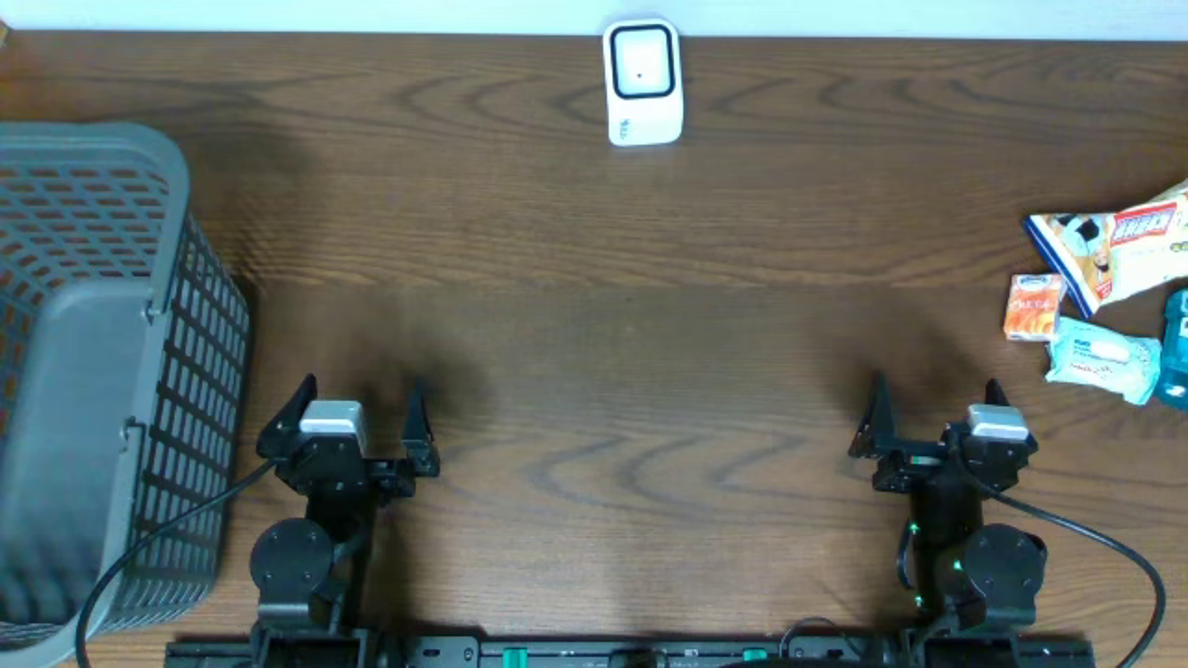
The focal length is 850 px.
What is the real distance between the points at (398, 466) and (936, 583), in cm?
43.6
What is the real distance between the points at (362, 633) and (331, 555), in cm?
9.1
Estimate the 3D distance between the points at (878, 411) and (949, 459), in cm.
6.7
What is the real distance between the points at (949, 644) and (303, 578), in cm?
48.2
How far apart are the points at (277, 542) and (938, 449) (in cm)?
51.7
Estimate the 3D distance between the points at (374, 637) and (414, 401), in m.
0.19
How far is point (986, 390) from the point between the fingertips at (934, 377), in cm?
4.8
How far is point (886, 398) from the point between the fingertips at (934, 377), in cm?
6.4
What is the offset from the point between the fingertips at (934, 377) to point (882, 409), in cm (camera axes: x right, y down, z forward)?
-6.0, 2.5, -4.0
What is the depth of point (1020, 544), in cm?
59.9
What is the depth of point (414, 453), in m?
0.71
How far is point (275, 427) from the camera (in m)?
0.69
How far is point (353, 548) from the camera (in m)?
0.67
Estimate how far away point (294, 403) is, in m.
0.72
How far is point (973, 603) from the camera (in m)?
0.60
